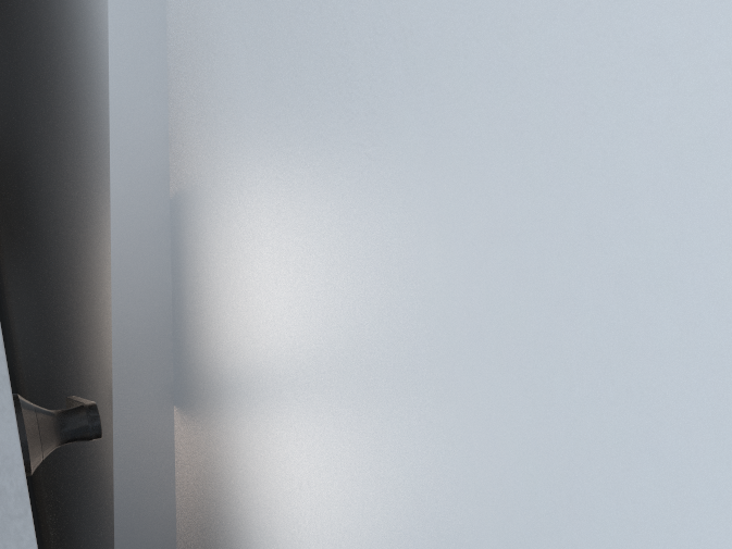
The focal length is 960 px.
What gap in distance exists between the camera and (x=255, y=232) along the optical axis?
597mm

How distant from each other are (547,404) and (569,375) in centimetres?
2

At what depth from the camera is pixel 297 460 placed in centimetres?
58

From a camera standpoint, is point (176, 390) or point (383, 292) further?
point (176, 390)

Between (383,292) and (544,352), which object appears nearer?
(544,352)

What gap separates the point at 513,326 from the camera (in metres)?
0.32

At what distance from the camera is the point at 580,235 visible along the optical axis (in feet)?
0.91

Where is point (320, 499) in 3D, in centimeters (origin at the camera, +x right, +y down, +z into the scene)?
(-3, 13, 55)

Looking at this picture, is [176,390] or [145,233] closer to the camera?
[145,233]

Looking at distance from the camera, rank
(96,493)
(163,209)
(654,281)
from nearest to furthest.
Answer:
(654,281) < (163,209) < (96,493)

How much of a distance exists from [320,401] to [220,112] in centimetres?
21

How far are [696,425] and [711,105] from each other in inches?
3.2

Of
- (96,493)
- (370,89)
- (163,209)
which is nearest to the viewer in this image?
(370,89)

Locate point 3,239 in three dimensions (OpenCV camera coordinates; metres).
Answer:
(-0.48, -0.05, 1.38)

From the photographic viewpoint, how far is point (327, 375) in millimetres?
508

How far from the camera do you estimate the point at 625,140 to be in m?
0.25

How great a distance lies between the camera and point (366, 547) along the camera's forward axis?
49 centimetres

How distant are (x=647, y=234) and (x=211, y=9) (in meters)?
0.43

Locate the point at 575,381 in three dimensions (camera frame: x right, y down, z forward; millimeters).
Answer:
(65, 33, 290)

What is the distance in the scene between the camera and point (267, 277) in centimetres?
59

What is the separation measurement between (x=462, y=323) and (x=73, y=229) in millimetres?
655

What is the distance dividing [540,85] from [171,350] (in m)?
0.65

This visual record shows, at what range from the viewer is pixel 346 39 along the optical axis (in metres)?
0.43
